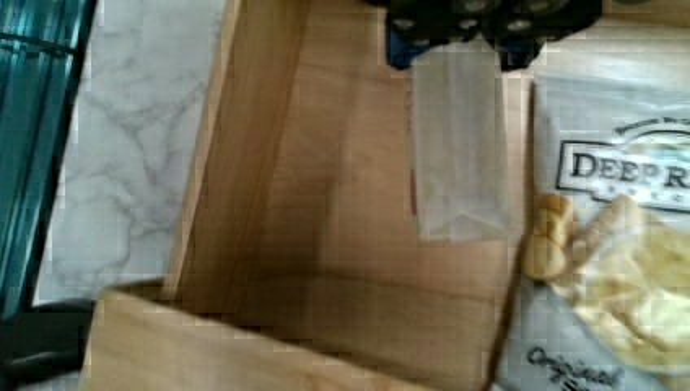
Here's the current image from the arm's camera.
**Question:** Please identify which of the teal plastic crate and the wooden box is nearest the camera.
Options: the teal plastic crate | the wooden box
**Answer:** the wooden box

